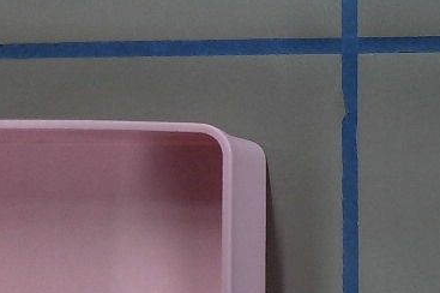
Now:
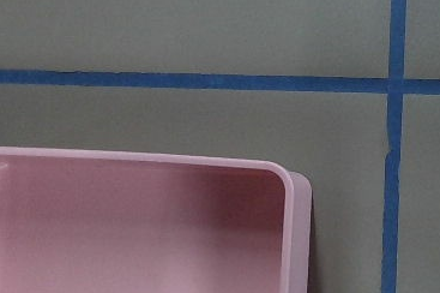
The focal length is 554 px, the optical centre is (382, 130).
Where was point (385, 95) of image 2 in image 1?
[339, 55]
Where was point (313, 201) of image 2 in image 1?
[268, 170]
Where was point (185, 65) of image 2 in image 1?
[126, 32]
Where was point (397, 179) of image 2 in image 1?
[355, 143]
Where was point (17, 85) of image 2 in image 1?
out of view
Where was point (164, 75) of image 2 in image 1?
[105, 43]
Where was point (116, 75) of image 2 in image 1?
[54, 46]
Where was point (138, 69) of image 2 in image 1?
[77, 38]
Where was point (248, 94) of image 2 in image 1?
[195, 60]
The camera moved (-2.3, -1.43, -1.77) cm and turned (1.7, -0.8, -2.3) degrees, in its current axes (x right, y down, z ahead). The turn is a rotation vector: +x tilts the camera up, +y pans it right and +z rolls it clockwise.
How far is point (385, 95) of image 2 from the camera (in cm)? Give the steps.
Match in image 1: (339, 55)
Lens distortion: small
Corrected for the turn = (339, 55) rotated by (-1.7, 0.8, 2.3) degrees = (350, 70)
Disparity in x = 350 - 385 = -35 px
Pixels from centre = 350 - 382 = -32 px
Depth = (focal length * move right - pixels from centre * move ahead) / disparity = (554 * (-2.3) - (-32) * (-1.77)) / (-35) = (-1274.2 - 56.64) / (-35) = -1330.84 / (-35) = 38.0 cm
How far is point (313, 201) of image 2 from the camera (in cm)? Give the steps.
Match in image 1: (268, 170)
Lens distortion: small
Corrected for the turn = (268, 170) rotated by (-1.7, 0.8, 2.3) degrees = (274, 182)
Disparity in x = 274 - 313 = -39 px
Pixels from centre = 274 - 382 = -108 px
Depth = (focal length * move right - pixels from centre * move ahead) / disparity = (554 * (-2.3) - (-108) * (-1.77)) / (-39) = (-1274.2 - 191.16) / (-39) = -1465.36 / (-39) = 37.6 cm
